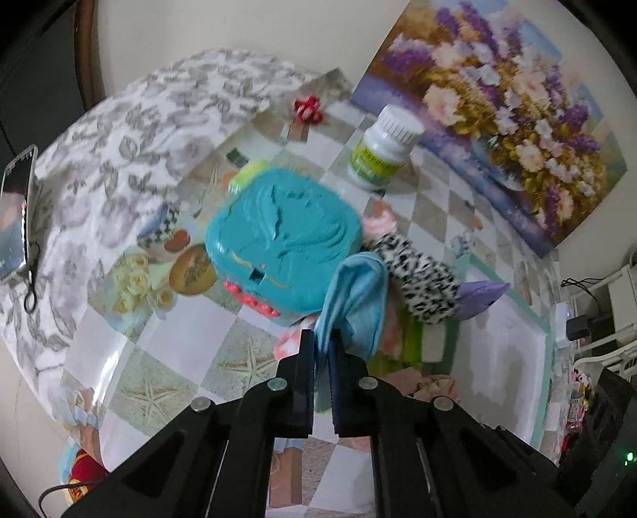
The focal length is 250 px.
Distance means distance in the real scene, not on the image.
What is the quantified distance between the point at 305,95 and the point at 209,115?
0.523 ft

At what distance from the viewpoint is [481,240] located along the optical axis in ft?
1.101

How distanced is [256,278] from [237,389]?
103 mm

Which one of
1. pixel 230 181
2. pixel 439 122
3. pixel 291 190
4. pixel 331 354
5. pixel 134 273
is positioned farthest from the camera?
pixel 439 122

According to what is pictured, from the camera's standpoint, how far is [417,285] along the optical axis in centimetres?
14.7

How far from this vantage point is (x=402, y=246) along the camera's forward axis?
0.536 ft

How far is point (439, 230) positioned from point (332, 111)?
258 millimetres

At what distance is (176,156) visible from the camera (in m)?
0.225

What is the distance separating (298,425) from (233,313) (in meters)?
0.140

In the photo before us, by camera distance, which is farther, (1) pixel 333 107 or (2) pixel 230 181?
(1) pixel 333 107

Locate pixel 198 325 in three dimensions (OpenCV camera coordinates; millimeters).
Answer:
(-95, 41, 175)

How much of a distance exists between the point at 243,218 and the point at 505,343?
1.239ft

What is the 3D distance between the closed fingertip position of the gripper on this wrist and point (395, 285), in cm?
6.6

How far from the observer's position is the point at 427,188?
0.335 m

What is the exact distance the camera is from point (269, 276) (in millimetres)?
120

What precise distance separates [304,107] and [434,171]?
244mm

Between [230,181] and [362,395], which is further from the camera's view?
[230,181]

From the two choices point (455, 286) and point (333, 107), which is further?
point (333, 107)

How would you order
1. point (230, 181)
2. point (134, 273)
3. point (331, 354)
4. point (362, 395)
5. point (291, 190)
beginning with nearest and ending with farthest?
point (362, 395), point (331, 354), point (291, 190), point (134, 273), point (230, 181)

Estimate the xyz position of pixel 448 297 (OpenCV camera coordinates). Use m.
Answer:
(0.090, 0.016, 0.151)

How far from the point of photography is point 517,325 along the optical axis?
0.972ft

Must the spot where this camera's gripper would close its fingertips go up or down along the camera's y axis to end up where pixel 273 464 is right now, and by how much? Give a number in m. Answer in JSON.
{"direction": "down", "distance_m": 0.118}

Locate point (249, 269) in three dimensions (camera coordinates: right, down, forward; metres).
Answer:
(-0.034, -0.002, 0.119)

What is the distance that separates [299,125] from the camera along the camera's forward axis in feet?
0.981

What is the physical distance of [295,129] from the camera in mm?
293

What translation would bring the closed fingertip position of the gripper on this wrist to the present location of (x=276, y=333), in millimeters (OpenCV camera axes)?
(-33, 15, 64)

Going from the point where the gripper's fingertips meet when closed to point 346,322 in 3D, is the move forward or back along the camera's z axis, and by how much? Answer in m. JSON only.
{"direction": "back", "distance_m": 0.021}
